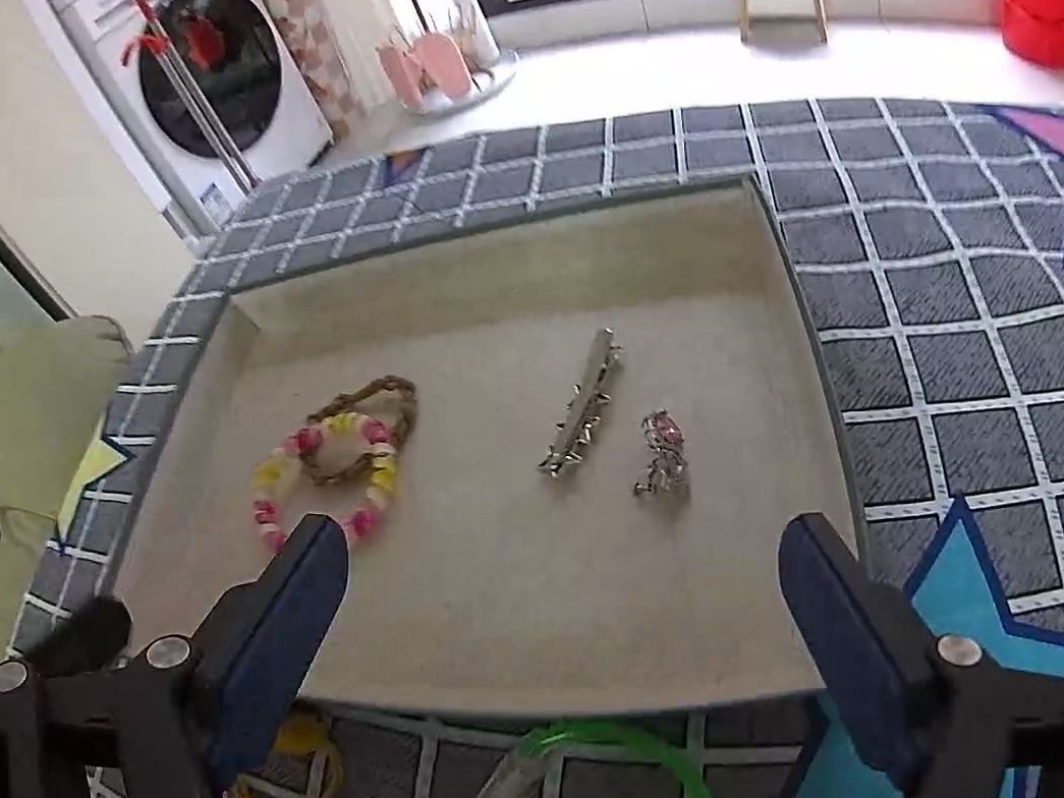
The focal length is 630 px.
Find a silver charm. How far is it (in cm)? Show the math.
Pixel: (665, 477)
Edge pixels: (661, 409), (661, 493)
Apparent size = 493 − 409 = 84 px
Physical size ≈ 2.9 cm
Depth = focal length × physical size / apparent size = 630 × 2.9 / 84 = 21.8 cm
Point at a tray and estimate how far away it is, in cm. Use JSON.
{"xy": [506, 587], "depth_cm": 20.5}
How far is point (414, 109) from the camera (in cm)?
174.5
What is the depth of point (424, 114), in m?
1.749
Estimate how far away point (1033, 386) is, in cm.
19.5
